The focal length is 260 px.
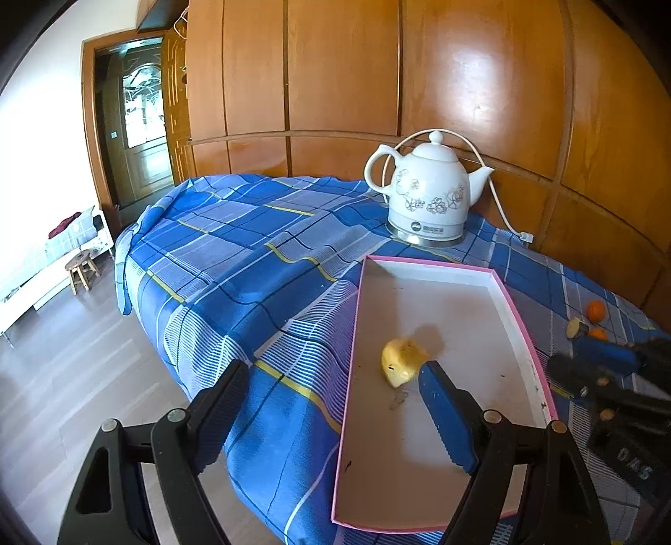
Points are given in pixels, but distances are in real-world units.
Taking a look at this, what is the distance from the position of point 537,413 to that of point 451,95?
583mm

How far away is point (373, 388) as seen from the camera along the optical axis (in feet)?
0.689

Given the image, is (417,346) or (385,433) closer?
(385,433)

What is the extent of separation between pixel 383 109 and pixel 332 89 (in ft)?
0.535

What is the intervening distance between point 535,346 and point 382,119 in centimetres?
57.6

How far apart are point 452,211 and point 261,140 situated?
2.362ft

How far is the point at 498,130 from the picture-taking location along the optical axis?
37.3cm

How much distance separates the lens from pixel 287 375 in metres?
0.224

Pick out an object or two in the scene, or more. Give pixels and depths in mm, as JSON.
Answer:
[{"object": "white electric kettle", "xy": [426, 197], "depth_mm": 368}, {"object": "blue checked cloth", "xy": [252, 252], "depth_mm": 372}]

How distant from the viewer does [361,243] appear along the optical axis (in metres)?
0.410

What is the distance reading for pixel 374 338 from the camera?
25.5 centimetres

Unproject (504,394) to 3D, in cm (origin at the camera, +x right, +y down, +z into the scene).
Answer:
(16.2, 9.7, 19.2)

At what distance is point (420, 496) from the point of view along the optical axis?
0.437ft

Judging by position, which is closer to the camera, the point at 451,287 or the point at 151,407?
the point at 451,287

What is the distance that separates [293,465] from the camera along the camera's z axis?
0.149 meters

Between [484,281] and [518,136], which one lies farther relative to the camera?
[518,136]

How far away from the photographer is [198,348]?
9.74 inches

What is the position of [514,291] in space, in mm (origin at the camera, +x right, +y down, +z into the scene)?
(269, -2, 316)
